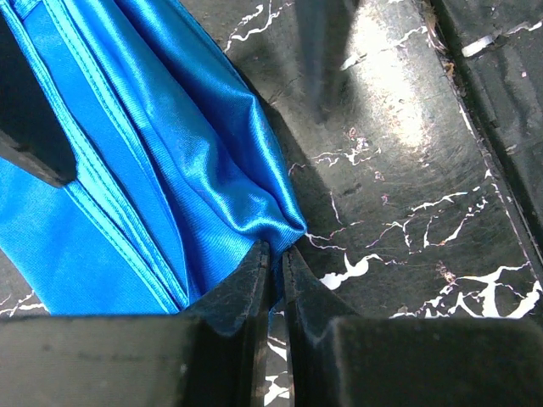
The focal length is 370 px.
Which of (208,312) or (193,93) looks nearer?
(208,312)

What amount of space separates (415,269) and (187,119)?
128 mm

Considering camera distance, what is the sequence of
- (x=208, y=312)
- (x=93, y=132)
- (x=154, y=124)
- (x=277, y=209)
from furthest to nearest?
(x=93, y=132)
(x=154, y=124)
(x=277, y=209)
(x=208, y=312)

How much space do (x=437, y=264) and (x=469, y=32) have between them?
109mm

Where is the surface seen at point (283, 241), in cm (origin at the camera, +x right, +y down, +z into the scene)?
(0.5, 1.5, 14.3)

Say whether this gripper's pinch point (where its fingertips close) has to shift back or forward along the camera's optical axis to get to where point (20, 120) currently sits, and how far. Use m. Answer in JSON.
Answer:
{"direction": "back", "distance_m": 0.049}

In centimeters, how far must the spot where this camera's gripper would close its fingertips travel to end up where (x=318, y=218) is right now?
4.3

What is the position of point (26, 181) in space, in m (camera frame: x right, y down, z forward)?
(-0.135, -0.012, 0.205)

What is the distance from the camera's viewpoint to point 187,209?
0.183 metres

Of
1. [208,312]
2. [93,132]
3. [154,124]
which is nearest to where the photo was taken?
[208,312]

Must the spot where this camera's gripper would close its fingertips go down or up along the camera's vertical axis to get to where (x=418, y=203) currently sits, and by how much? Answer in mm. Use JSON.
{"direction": "up", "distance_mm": 19}

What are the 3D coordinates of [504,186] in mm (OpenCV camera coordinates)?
(109, -8, 168)

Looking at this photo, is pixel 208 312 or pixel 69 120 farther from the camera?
pixel 69 120

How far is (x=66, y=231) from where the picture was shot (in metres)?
0.200

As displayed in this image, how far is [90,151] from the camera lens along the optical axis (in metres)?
0.192

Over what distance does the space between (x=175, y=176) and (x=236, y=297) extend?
0.107 metres

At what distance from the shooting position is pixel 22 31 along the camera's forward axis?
0.199 metres

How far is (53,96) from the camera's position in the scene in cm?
19.6

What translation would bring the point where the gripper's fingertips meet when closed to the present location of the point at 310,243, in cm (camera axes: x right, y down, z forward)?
(1.8, 0.1, 3.6)

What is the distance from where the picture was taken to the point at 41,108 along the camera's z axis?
0.112 metres

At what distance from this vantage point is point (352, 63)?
0.578ft

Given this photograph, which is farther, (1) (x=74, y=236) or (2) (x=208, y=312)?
(1) (x=74, y=236)

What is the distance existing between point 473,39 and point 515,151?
0.182 ft

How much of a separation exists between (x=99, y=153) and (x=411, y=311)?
17.8 centimetres

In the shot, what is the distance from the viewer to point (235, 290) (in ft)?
0.309

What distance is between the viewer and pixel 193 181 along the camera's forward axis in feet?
0.507

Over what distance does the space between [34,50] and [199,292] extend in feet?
0.513
